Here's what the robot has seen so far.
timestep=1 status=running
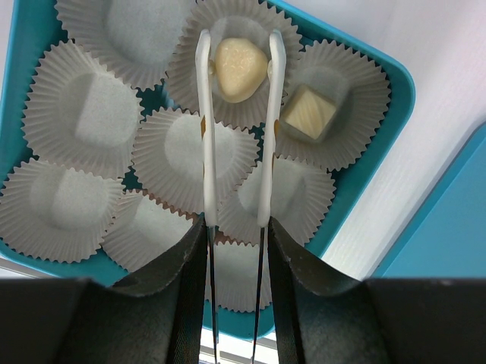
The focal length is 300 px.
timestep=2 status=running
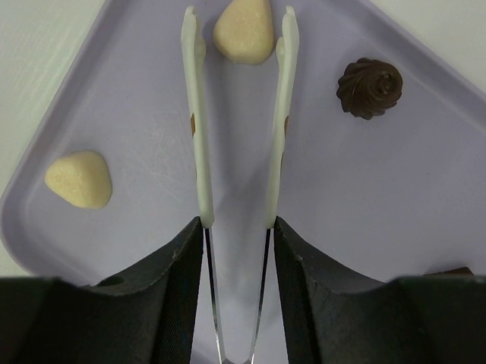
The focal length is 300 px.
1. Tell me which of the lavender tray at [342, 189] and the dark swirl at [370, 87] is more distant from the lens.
the lavender tray
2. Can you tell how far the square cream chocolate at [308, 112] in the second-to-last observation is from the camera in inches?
around 7.1 inches
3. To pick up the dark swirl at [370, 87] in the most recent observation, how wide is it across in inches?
around 1.2 inches
